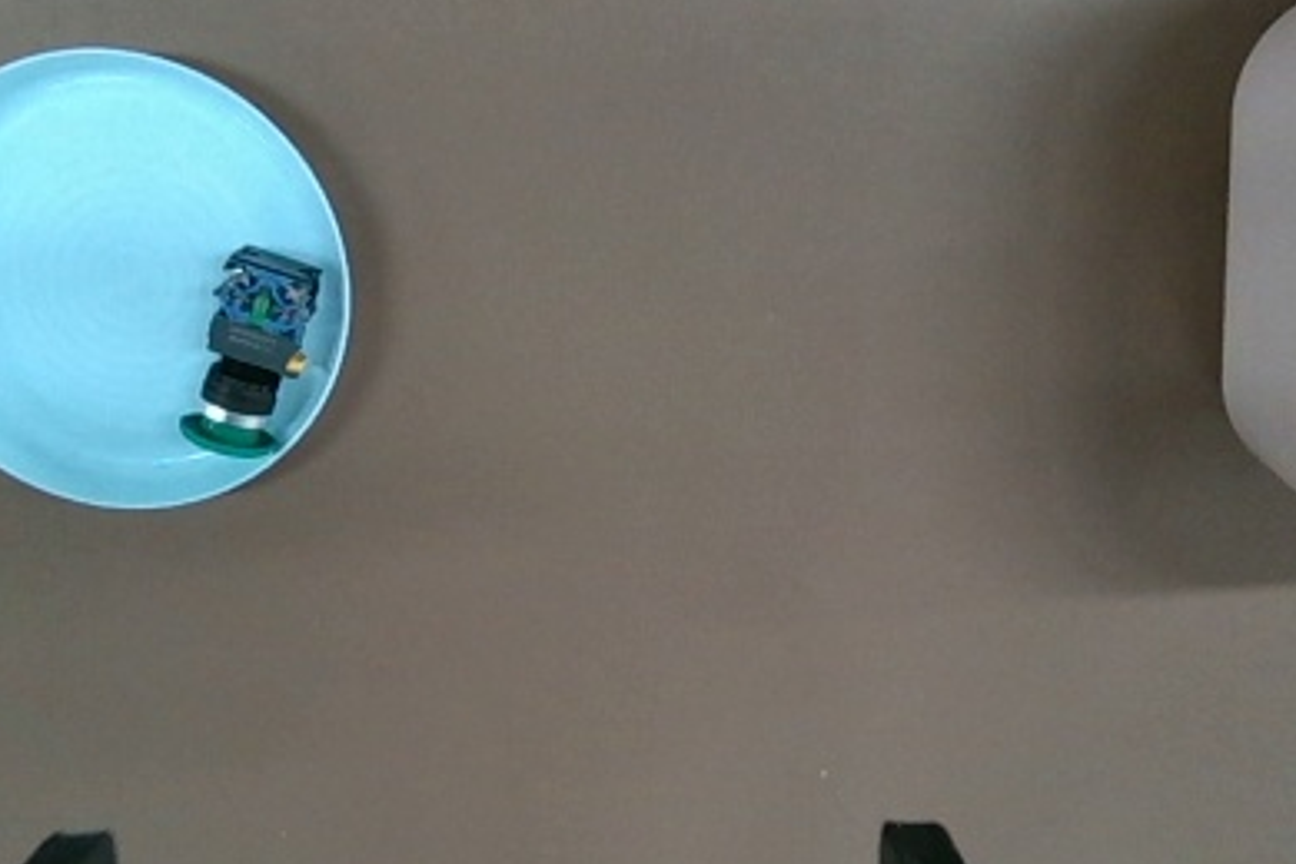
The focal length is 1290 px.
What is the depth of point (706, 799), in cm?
58.3
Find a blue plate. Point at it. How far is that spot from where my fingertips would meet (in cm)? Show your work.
Where the fingertips would meet: at (508, 850), depth ≈ 16.4 cm
Blue plate: at (71, 201), depth ≈ 51.1 cm
Ahead = object depth - fingertip depth = 51.1 - 16.4 = 34.7 cm
Right of the fingertips ≈ -19.5 cm
Down from the fingertips ≈ -12.7 cm
Straight-line distance = √(ahead² + right² + down²) = √(34.7² + (-19.5)² + (-12.7)²) = 41.8 cm
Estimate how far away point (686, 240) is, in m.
0.52
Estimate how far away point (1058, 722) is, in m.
0.57
